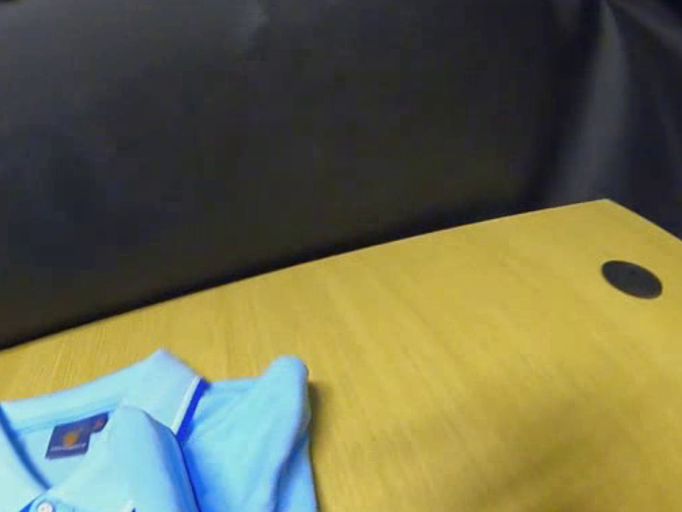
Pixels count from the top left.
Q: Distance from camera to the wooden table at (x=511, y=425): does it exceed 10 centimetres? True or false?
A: True
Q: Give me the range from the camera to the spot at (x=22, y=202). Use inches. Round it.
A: It's 10 inches away.
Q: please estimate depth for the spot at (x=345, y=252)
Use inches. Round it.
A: The depth is 15 inches.
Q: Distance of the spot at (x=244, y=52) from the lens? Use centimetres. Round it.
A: Roughly 27 centimetres from the viewpoint.
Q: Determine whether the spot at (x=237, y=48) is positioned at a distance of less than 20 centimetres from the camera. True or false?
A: False
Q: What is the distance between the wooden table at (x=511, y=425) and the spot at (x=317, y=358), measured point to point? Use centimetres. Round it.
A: Somewhere around 12 centimetres.
